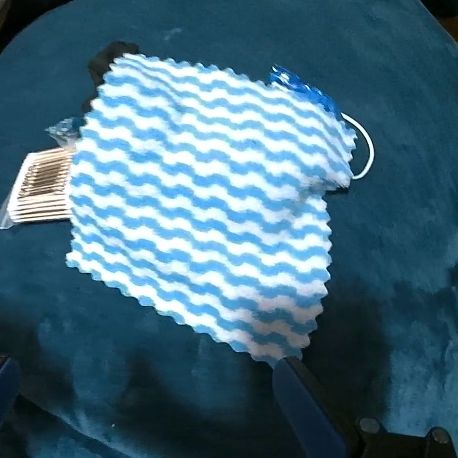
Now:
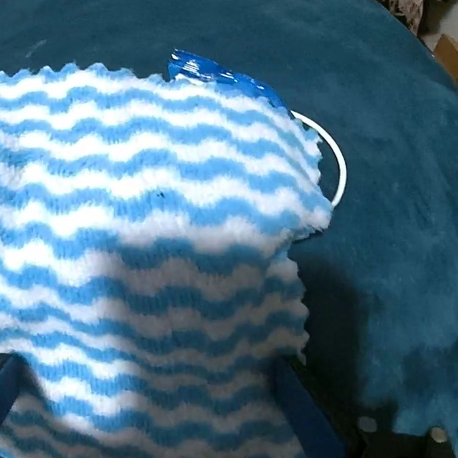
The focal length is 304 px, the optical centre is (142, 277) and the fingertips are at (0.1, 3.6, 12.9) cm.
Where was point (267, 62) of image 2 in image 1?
[338, 78]
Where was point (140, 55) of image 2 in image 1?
[253, 58]
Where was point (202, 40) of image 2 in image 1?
[296, 53]
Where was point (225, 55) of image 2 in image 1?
[311, 69]
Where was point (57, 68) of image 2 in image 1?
[205, 65]
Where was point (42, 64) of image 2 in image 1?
[193, 58]
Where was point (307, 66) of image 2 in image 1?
[366, 86]
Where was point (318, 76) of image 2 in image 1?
[373, 95]
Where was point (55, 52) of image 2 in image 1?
[190, 41]
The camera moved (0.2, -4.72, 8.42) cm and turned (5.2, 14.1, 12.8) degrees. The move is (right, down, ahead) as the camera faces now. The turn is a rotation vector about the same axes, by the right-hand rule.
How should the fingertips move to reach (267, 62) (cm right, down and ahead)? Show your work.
Match in image 1: (338, 78)
Lens distortion: too large to triangulate
Depth by eye ≈ 14.4 cm
Right of the camera ≈ 7.9 cm
Down from the camera ≈ -13.5 cm
Offset = (right, down, depth) − fingertips = (7.9, -13.5, 14.4) − (0.1, 3.6, 12.9) = (7.8, -17.1, 1.5) cm
Between the fingers? no
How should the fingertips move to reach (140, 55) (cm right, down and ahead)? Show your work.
Match in image 1: (253, 58)
Lens distortion: too large to triangulate
Depth by eye ≈ 16.6 cm
Right of the camera ≈ -0.2 cm
Down from the camera ≈ -15.0 cm
Offset = (right, down, depth) − fingertips = (-0.2, -15.0, 16.6) − (0.1, 3.6, 12.9) = (-0.3, -18.6, 3.7) cm
Between the fingers? no
